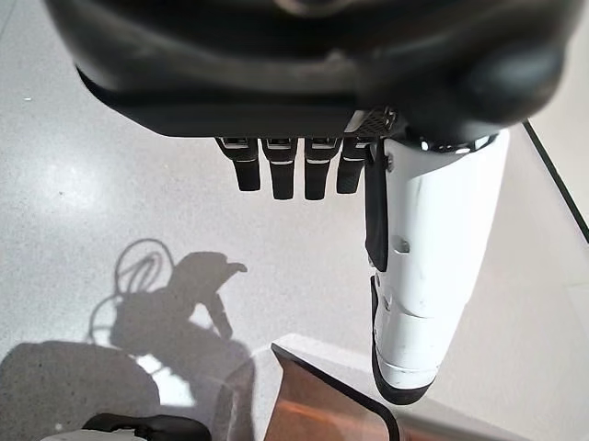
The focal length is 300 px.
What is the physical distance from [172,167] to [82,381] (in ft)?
1.27

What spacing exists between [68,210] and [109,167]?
0.10 metres

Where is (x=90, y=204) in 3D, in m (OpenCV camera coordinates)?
(-0.367, -0.022, 0.516)

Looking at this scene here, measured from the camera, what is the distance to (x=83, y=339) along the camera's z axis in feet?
1.49

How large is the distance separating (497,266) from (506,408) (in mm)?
383

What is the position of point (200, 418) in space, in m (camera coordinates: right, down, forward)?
(-0.167, 0.330, 0.487)

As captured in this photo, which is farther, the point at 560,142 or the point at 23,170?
the point at 560,142

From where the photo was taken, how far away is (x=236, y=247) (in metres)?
0.60

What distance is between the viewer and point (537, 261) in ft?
3.33

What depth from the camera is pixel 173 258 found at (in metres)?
0.55

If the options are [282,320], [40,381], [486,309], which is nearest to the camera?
[40,381]

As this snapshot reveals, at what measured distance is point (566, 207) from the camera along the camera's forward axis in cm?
122.1

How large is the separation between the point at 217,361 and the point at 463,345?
0.62 m

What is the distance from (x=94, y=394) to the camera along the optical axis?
0.44 meters

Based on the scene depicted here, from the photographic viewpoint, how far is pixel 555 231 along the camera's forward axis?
3.694 ft

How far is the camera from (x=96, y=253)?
497 millimetres

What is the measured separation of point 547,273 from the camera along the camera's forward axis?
1.02 metres

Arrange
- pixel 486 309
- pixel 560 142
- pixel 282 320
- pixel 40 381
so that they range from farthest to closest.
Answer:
pixel 560 142 → pixel 486 309 → pixel 282 320 → pixel 40 381

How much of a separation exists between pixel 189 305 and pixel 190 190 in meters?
0.23

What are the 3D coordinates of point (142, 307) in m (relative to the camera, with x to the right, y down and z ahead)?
(-0.269, 0.152, 0.501)

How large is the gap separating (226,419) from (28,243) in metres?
0.43

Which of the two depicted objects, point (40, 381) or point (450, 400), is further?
point (450, 400)

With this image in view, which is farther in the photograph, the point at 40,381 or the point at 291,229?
the point at 291,229
